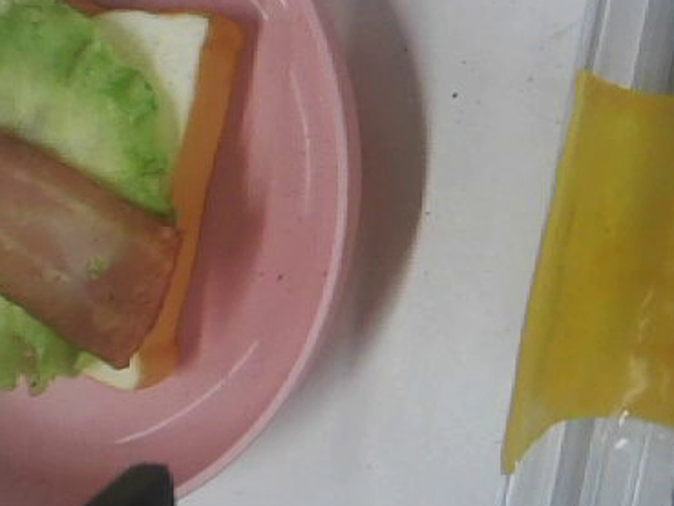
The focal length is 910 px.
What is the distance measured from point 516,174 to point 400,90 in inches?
1.62

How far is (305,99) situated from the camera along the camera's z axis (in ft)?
0.850

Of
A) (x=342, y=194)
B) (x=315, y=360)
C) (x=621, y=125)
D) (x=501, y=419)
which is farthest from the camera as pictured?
(x=315, y=360)

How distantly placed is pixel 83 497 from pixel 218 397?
1.97 inches

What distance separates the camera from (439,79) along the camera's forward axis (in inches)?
10.02

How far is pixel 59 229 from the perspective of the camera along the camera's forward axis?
0.269m

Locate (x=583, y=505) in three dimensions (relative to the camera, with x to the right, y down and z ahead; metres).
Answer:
(0.067, 0.069, 0.244)

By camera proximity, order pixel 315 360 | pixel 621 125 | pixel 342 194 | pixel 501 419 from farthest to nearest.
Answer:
pixel 315 360 > pixel 501 419 > pixel 342 194 > pixel 621 125

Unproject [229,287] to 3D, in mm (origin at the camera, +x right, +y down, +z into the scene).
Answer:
(-32, 11, 278)

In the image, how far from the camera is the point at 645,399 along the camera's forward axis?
23.0cm

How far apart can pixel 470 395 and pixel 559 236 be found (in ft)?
0.273

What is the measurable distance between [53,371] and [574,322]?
151 millimetres

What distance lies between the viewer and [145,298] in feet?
0.827

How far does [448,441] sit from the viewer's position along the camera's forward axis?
260 mm

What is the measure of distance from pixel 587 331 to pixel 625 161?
0.137 feet

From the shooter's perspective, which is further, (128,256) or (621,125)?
(128,256)

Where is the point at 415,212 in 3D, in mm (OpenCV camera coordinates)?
(22, -11, 260)

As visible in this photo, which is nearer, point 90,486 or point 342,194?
point 342,194

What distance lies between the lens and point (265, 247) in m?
0.271

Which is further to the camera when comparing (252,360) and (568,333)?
(252,360)

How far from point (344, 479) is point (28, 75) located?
5.86 inches

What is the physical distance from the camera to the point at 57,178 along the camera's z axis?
0.883ft

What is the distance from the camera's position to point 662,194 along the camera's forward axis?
0.223 metres
